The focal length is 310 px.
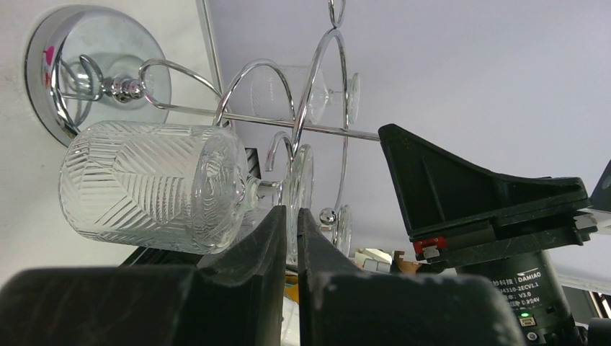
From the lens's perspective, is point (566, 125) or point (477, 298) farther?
point (566, 125)

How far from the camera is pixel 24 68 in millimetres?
246

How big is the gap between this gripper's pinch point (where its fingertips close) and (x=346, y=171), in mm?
491

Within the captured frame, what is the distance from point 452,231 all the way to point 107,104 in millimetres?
323

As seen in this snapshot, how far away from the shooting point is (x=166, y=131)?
15.7cm

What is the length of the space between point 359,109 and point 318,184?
0.653ft

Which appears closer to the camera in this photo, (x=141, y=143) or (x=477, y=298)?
(x=477, y=298)

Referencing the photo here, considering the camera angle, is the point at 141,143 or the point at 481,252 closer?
the point at 141,143

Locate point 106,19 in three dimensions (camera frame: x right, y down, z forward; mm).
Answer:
(-185, -148, 288)

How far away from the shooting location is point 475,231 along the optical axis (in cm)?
19.3

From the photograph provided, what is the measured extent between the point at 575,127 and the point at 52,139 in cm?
67.3

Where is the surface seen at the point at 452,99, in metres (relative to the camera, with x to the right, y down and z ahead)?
(0.235, -0.122, 0.490)

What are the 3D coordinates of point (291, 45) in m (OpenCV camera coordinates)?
(-0.020, -0.215, 0.507)

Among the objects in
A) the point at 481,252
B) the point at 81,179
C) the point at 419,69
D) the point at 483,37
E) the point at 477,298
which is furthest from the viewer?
the point at 419,69

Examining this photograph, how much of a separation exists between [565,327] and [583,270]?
63.4cm

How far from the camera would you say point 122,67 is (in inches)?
12.21

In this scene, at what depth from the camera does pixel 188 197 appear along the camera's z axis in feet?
0.455

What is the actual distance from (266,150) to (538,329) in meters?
0.532

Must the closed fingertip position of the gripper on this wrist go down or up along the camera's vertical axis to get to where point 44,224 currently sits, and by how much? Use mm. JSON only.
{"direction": "down", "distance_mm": 26}

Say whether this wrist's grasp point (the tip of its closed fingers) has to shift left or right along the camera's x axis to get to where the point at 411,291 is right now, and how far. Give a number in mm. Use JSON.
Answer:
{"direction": "right", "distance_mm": 16}

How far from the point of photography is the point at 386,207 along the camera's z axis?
2.216 feet

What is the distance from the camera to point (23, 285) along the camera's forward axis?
0.108 feet

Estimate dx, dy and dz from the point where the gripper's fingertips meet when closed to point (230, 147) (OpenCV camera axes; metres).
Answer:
(-0.032, -0.032, 0.011)

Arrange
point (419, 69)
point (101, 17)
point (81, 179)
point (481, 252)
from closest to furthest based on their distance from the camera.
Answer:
point (81, 179), point (481, 252), point (101, 17), point (419, 69)

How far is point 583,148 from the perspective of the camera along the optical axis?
49.0 cm

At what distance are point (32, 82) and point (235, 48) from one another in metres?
0.330

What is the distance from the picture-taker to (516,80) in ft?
1.481
